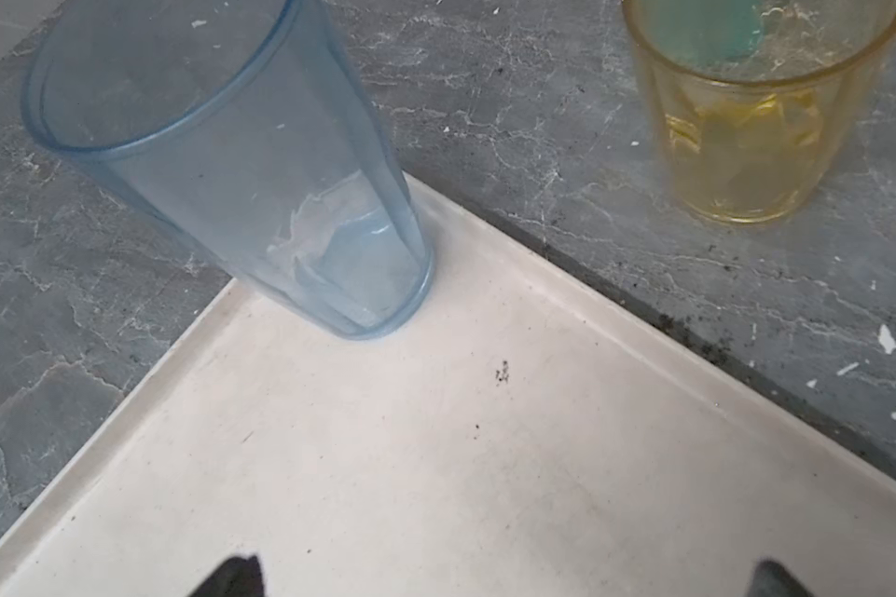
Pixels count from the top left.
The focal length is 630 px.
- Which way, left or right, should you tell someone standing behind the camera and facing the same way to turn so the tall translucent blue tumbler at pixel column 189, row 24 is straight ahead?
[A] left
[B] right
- A
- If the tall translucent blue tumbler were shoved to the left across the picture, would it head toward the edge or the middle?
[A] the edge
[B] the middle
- A
